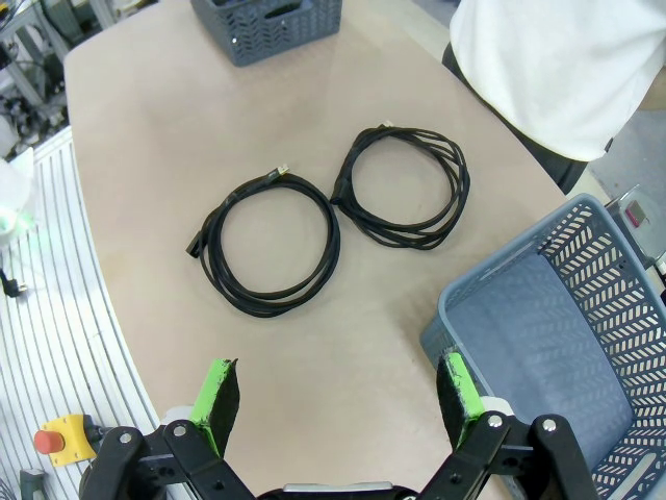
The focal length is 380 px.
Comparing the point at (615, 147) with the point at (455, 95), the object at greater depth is the point at (615, 147).
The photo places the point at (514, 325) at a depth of 401 mm.
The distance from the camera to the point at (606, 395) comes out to 365 mm.
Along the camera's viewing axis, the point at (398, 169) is 478 mm out.
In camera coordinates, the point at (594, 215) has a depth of 328 mm.
